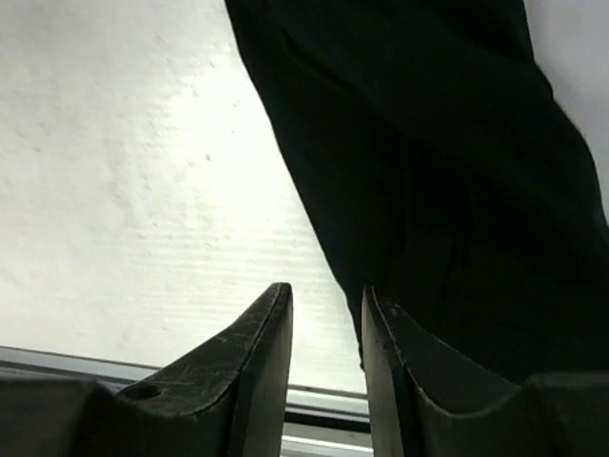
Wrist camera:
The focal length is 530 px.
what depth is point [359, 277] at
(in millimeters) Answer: The depth is 207 millimeters.
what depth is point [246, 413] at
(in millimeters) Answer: The depth is 76 millimeters.
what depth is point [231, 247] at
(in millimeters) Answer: The depth is 235 millimeters.
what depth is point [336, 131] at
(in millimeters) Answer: The depth is 182 millimeters.
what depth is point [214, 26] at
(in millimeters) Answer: The depth is 188 millimeters.
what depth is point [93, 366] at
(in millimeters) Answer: The depth is 298 millimeters.
